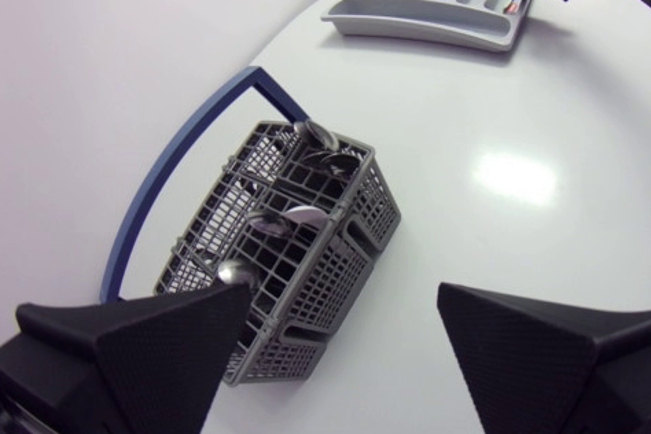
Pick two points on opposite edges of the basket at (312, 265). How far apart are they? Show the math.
Real size ≈ 18.1 cm
Edge pixels: (201, 206), (355, 299)
Apparent size = sqrt((355 - 201)^2 + (299 - 206)^2) = 180 px
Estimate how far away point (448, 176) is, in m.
0.337
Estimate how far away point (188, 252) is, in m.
0.269
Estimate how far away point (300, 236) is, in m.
0.232
